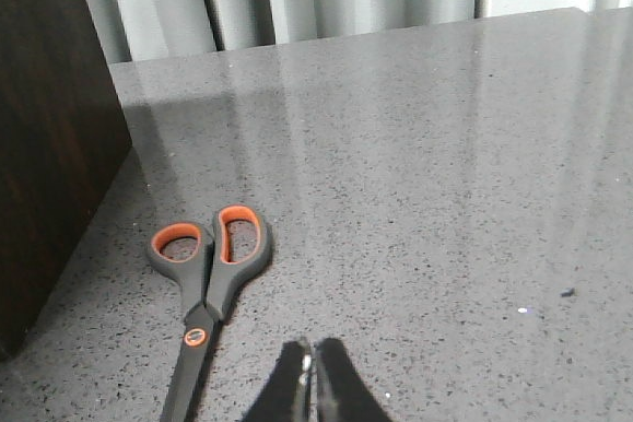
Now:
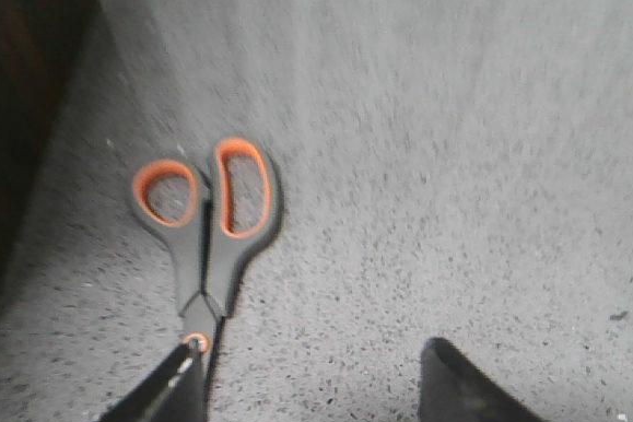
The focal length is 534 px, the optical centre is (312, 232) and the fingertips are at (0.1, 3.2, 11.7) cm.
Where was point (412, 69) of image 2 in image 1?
[378, 158]
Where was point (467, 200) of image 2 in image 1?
[428, 231]
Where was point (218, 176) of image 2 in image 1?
[219, 228]
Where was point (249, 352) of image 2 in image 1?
[243, 346]
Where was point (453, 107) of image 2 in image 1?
[412, 176]
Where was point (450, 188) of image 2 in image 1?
[414, 225]
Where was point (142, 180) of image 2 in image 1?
[158, 238]
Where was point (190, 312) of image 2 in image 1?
[191, 318]
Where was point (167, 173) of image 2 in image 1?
[179, 234]
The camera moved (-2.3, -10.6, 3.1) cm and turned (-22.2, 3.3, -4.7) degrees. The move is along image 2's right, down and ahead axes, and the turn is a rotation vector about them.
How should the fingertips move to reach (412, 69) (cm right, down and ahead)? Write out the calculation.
In image 1: (378, 158)
Lens distortion: small
With the camera's turn undone = (378, 158) rotated by (22.2, -3.3, 4.7) degrees = (370, -70)
Parallax in y = -70 - 69 = -139 px
Pixels from centre = -70 - 232 = -302 px
Depth = (focal length · move down - pixels from centre · move ahead) / parallax = (534 · (-10.6) - (-302) · 3.1) / (-139) = (-5660.4 - (-936.2)) / (-139) = -4724.2 / (-139) = 34.0 cm
Right of the camera = (x - centre x) · depth / focal length = (412 - 312) · 34.0 / 534 = 6.4 cm
Down from the camera = (y - centre y) · depth / focal length = (69 - 232) · 34.0 / 534 = -10.4 cm
From the fingertips = (right, down, depth) - fingertips = (6.4, -10.4, 34.0) - (0.1, 3.2, 11.7) = (6.3, -13.6, 22.3) cm
Between the fingers? no
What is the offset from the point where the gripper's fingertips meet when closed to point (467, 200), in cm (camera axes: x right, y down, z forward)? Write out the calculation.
In image 1: (428, 231)
Lens distortion: small
With the camera's turn undone = (428, 231) rotated by (22.2, -3.3, 4.7) degrees = (412, 24)
Parallax in y = 24 - 200 = -176 px
Pixels from centre = 24 - 232 = -208 px
Depth = (focal length · move down - pixels from centre · move ahead) / parallax = (534 · (-10.6) - (-208) · 3.1) / (-176) = (-5660.4 - (-644.8)) / (-176) = -5015.6 / (-176) = 28.5 cm
Right of the camera = (x - centre x) · depth / focal length = (467 - 312) · 28.5 / 534 = 8.3 cm
Down from the camera = (y - centre y) · depth / focal length = (200 - 232) · 28.5 / 534 = -1.7 cm
From the fingertips = (right, down, depth) - fingertips = (8.3, -1.7, 28.5) - (0.1, 3.2, 11.7) = (8.2, -4.9, 16.8) cm
Between the fingers? no
